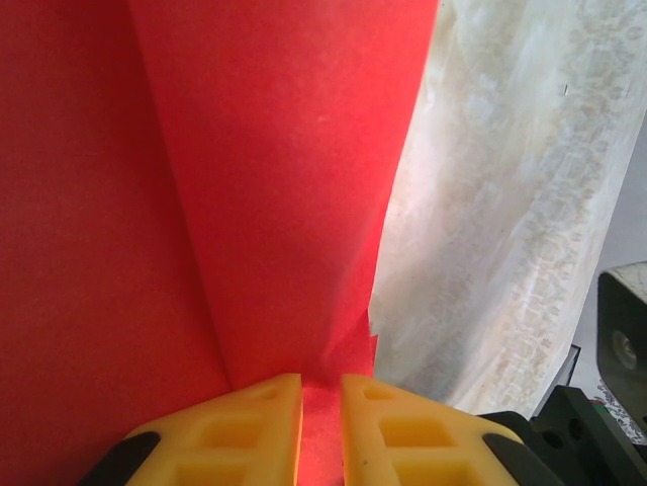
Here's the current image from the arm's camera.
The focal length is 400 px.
Does the photo show a pale marbled table? Write 1 for yes and 0 for no.
Answer:
1
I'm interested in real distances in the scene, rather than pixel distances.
How far is the spot at (174, 190) to the spot at (280, 371)?
Answer:
around 4.6cm
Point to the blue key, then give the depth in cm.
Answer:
I'd need a view that shows the blue key, and this one doesn't.
Could you estimate how far the spot at (183, 395) is from the camera?
Answer:
around 7.0cm
